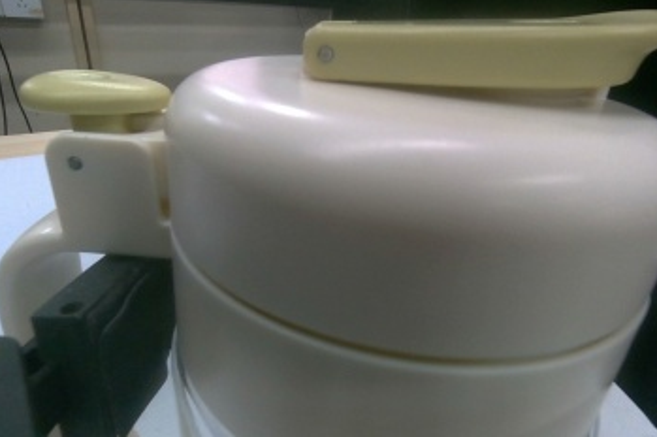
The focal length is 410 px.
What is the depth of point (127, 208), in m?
0.069
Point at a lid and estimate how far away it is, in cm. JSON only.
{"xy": [424, 240], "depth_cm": 4.3}
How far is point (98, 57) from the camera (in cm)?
124.8
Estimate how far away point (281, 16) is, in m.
1.520
